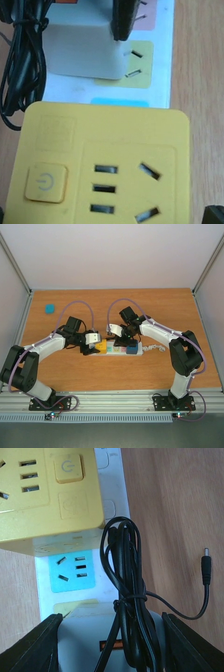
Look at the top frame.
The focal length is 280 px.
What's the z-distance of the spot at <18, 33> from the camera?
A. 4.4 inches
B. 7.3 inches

A.

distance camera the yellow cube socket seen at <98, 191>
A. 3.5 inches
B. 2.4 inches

A.

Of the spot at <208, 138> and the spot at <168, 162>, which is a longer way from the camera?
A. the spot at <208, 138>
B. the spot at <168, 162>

A.

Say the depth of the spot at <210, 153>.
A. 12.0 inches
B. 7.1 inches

B.

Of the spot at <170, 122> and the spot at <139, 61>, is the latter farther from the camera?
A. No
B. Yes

B.

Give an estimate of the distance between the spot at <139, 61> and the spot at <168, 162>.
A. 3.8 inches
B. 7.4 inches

A.

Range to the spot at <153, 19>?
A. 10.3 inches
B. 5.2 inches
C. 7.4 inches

C.

